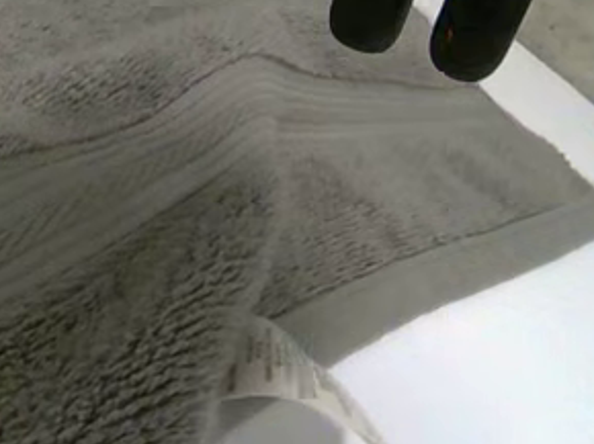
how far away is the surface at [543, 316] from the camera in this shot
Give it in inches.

16.6in

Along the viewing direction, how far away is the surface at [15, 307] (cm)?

26.9cm

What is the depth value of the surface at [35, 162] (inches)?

12.2in

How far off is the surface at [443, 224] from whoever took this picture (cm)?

43.0cm

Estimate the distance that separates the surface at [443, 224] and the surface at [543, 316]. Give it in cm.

6.5cm

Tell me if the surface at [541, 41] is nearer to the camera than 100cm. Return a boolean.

true

